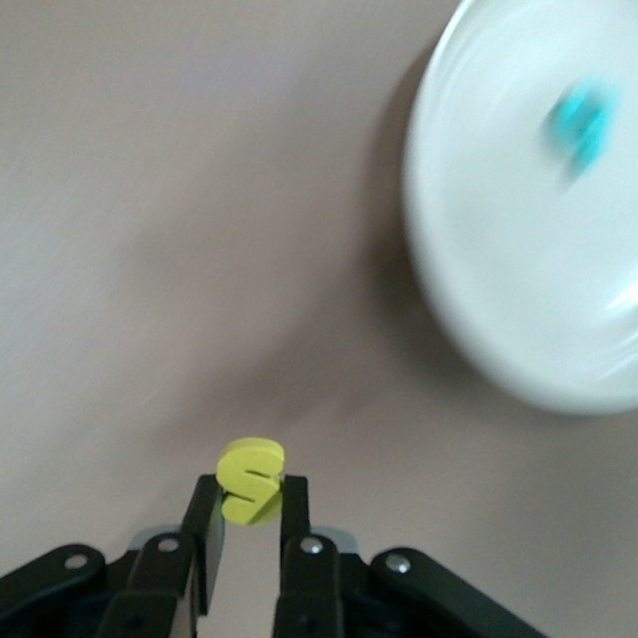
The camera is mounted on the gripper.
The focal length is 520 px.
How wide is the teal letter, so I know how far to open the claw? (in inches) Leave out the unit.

1.4

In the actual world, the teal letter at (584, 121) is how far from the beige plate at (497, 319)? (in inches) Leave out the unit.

3.7

